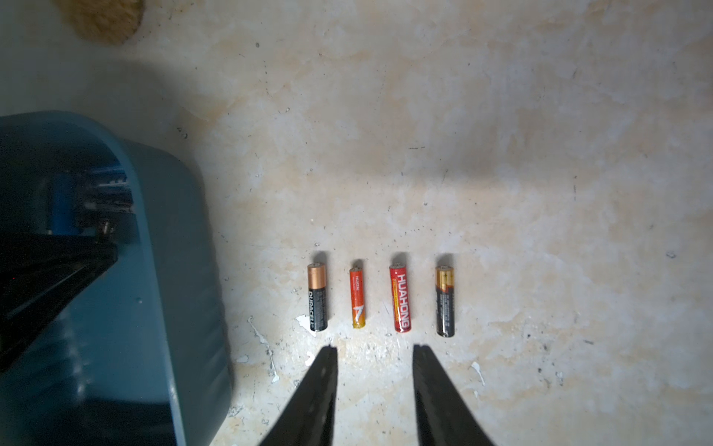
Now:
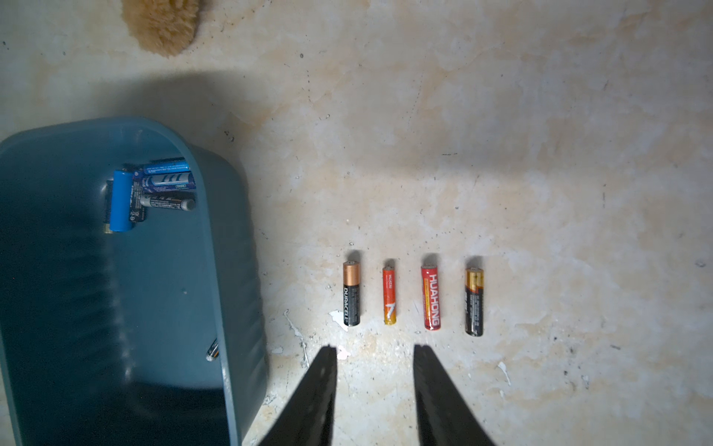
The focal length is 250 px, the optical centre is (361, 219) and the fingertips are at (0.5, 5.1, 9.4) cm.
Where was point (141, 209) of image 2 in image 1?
[87, 214]
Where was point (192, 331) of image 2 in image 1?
[148, 342]
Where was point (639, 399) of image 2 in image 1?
[612, 394]
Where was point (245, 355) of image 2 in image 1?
[202, 366]
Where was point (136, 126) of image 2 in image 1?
[61, 121]
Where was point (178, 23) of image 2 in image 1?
[117, 9]
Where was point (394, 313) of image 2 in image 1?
[363, 315]
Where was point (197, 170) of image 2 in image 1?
[130, 166]
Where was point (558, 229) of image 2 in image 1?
[529, 223]
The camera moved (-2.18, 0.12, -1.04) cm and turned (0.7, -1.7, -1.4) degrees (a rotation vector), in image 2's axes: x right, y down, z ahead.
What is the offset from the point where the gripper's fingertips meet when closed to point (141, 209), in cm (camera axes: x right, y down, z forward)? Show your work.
Same point in image 1: (87, 214)
Lens distortion: small
Without the rotation = (87, 214) rotated by (-0.7, 1.7, 1.4) degrees = (103, 211)
Disparity in x = 103 - 141 = -38 px
Pixels from centre = 103 - 361 = -258 px
Depth = (focal length × move right - pixels from centre × move ahead) / disparity = (250 × (-2.18) - (-258) × (-1.04)) / (-38) = (-545 - 268.32) / (-38) = -813.32 / (-38) = 21.4 cm
Right of the camera ≈ -19.0 cm
Down from the camera ≈ -0.8 cm
From the fingertips = (right, down, depth) - fingertips = (-19.0, -0.8, 21.4) - (0.5, 5.1, 9.4) = (-19.5, -5.9, 12.0) cm
Would closing now pinch that exact spot? no
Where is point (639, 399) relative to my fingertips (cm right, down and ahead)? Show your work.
Same point in image 1: (612, 394)
Lens distortion: small
Without the rotation = (612, 394) rotated by (-0.7, 1.7, 1.4) degrees = (625, 411)
Disparity in x = 625 - 639 = -14 px
Pixels from centre = 625 - 361 = 264 px
Depth = (focal length × move right - pixels from centre × move ahead) / disparity = (250 × (-2.18) - 264 × (-1.04)) / (-14) = (-545 - (-274.56)) / (-14) = -270.44 / (-14) = 19.3 cm
Right of the camera ≈ 21.5 cm
Down from the camera ≈ 13.1 cm
From the fingertips = (right, down, depth) - fingertips = (21.5, 13.1, 19.3) - (0.5, 5.1, 9.4) = (21.0, 8.0, 9.9) cm
Would closing now pinch that exact spot? no
